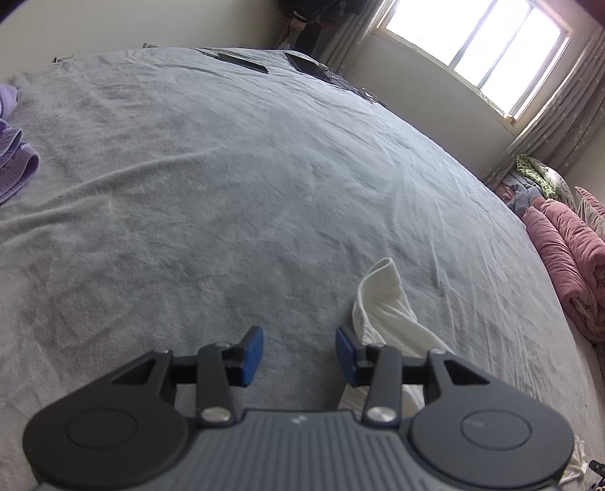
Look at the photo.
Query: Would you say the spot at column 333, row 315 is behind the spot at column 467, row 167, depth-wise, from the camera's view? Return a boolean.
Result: False
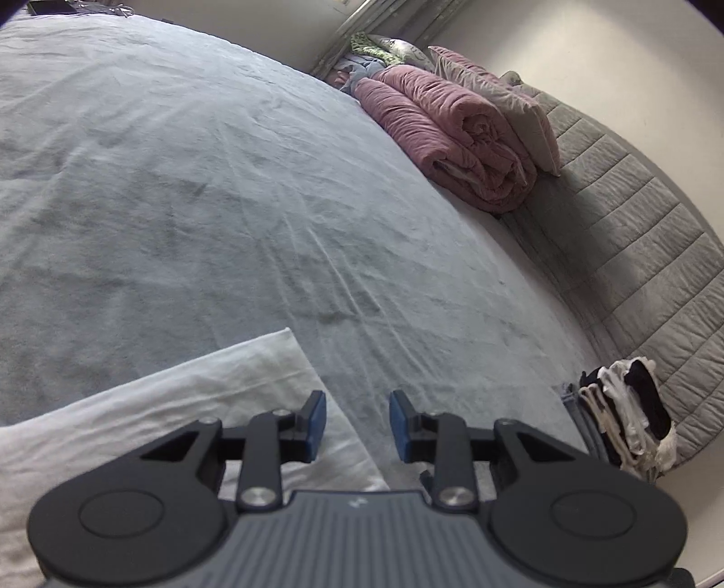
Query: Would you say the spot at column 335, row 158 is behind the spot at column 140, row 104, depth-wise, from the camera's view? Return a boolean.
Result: True
